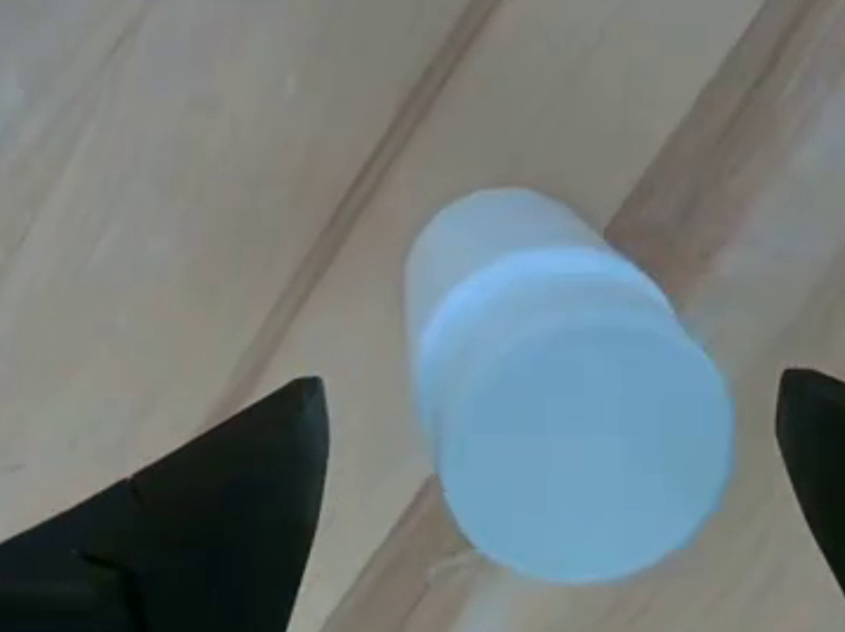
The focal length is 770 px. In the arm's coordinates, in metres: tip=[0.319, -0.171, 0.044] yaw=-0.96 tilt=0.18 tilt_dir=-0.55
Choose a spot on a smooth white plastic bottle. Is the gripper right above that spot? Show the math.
Smooth white plastic bottle: pixel (573, 408)
Where the gripper would land: (548, 396)
Gap right in the image ≈ -0.002 m
Gap up in the image ≈ 0.009 m
Image right, in the arm's axes = (cos(yaw), sin(yaw)) = (cos(-0.96), sin(-0.96)) = (0.574, -0.819)
Image up, in the arm's axes = (-sin(yaw), cos(yaw)) = (0.819, 0.574)
Move = gap right × image right + gap up × image up = -0.002 × (0.574, -0.819) + 0.009 × (0.819, 0.574) = (0.006, 0.007) m
Goal = tip + move = (0.319, -0.171) + (0.006, 0.007) = (0.325, -0.164) m
Length of the move = √(0.006² + 0.007²) = 0.009 m
Lined up (within 0.02 m)? 0.009 < 0.02, so yes
